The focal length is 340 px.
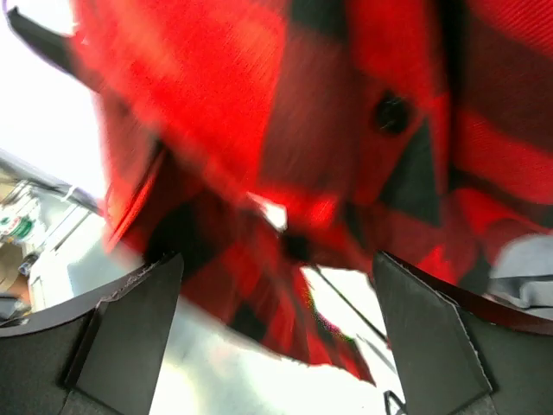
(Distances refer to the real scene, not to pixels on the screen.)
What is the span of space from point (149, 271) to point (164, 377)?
57.3 centimetres

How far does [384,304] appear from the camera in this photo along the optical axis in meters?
0.131

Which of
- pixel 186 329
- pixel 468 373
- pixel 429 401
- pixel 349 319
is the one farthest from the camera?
pixel 186 329

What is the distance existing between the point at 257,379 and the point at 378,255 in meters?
0.447

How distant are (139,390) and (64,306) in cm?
3.8

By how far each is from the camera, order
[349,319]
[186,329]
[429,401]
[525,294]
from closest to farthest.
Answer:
[429,401] < [525,294] < [349,319] < [186,329]

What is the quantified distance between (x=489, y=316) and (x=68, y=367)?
0.298 feet

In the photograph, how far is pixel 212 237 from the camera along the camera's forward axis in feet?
0.507

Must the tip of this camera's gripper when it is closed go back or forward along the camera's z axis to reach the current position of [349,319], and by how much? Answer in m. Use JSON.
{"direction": "forward", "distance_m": 0.341}

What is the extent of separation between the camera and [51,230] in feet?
3.306

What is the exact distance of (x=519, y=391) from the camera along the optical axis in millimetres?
61

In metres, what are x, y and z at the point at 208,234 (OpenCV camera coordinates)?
(-0.032, 0.011, 0.153)

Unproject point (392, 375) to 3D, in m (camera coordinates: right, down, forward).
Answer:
(0.145, 0.212, 0.432)

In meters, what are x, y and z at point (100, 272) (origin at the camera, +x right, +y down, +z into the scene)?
(-0.431, 0.148, 0.807)

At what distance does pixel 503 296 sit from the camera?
13.61 inches

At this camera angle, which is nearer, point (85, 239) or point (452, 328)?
point (452, 328)

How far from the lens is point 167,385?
0.581 m

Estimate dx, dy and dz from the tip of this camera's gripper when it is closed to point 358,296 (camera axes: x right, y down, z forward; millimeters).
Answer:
(117, 106, 349)

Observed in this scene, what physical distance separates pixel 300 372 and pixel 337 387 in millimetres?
58

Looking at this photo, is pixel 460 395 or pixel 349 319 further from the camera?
pixel 349 319

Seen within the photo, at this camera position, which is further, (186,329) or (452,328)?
(186,329)

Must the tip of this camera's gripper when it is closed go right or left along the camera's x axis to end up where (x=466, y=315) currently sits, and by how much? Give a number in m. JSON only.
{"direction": "right", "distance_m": 0.044}

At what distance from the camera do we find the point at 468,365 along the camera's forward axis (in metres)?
0.073

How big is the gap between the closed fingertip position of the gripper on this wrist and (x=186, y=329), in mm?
534

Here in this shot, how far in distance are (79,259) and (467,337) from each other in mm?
984

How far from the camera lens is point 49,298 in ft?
2.805

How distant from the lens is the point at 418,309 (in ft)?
0.326
